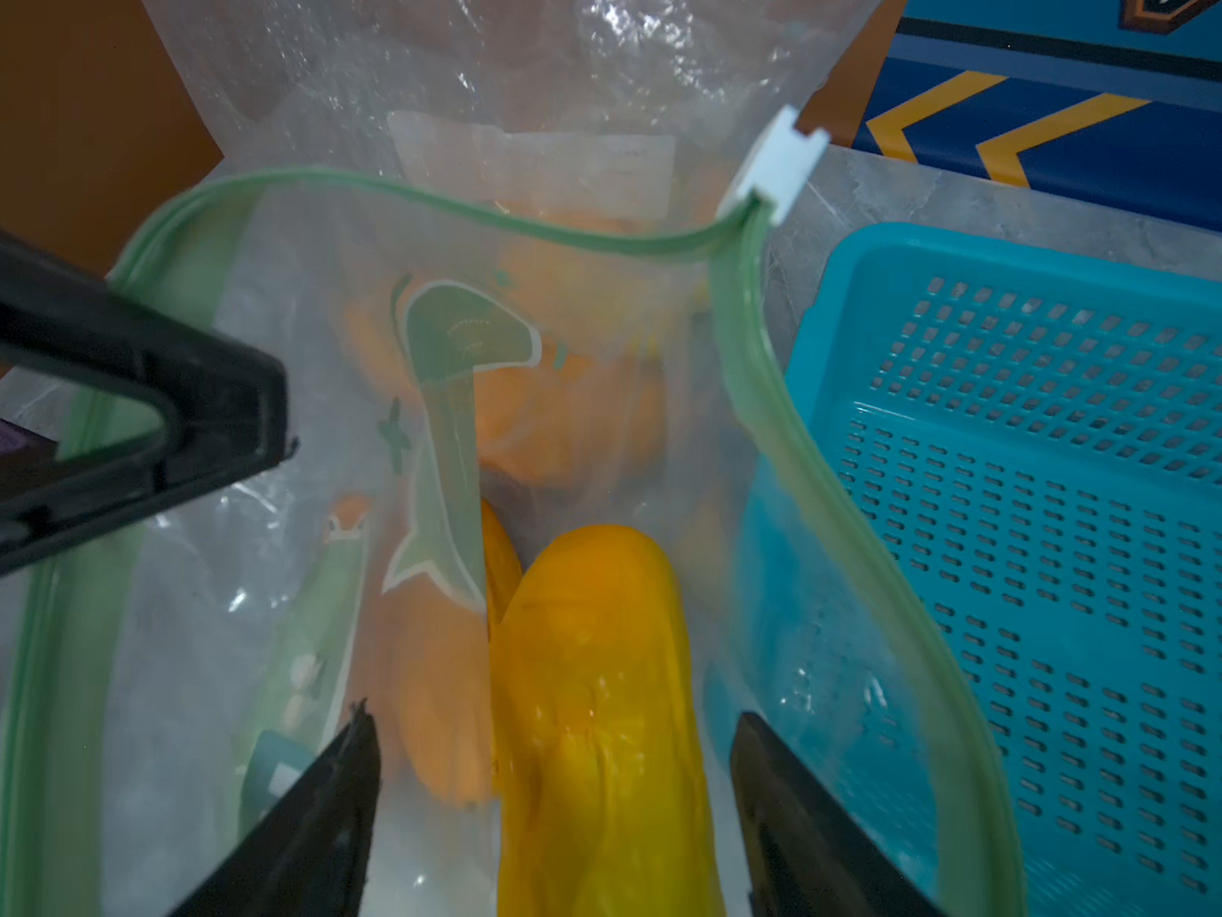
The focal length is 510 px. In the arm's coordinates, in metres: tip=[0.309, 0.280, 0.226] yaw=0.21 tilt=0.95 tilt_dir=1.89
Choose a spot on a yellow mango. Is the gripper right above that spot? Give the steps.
Yellow mango: at (604, 807)
Going straight down, the gripper lands at: (570, 740)
Error right in the picture ≈ 0.007 m
Error up in the picture ≈ -0.012 m
Picture right, in the arm's axes = (cos(yaw), sin(yaw)) = (cos(0.21), sin(0.21)) = (0.978, 0.208)
Picture up, in the arm's axes = (-sin(yaw), cos(yaw)) = (-0.208, 0.978)
Move = error right × picture right + error up × picture up = 0.007 × (0.978, 0.208) + (-0.012) × (-0.208, 0.978) = (0.009, -0.010) m
Goal = tip + move = (0.309, 0.280) + (0.009, -0.010) = (0.318, 0.270) m
Length of the move = √(0.009² + (-0.010)²) = 0.013 m
Lined up (within 0.02 m)? 0.013 < 0.02, so yes
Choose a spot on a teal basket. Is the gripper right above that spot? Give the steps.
Teal basket: at (1052, 412)
Going straight down, the gripper lands at: (570, 740)
Error right in the picture ≈ 0.252 m
Error up in the picture ≈ 0.151 m
Picture right, in the arm's axes = (cos(yaw), sin(yaw)) = (cos(0.21), sin(0.21)) = (0.978, 0.208)
Picture up, in the arm's axes = (-sin(yaw), cos(yaw)) = (-0.208, 0.978)
Move = error right × picture right + error up × picture up = 0.252 × (0.978, 0.208) + 0.151 × (-0.208, 0.978) = (0.215, 0.200) m
Goal = tip + move = (0.309, 0.280) + (0.215, 0.200) = (0.524, 0.480) m
Length of the move = √(0.215² + 0.200²) = 0.294 m
Lined up (within 0.02 m)? 0.294 ≥ 0.02, so no
